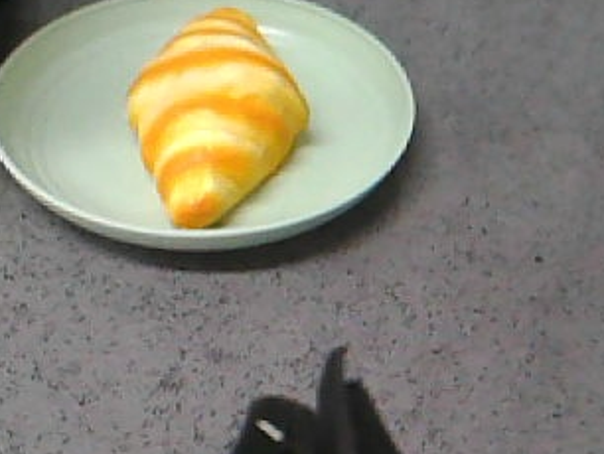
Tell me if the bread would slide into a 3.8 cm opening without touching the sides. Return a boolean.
False

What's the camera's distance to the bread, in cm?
41.7

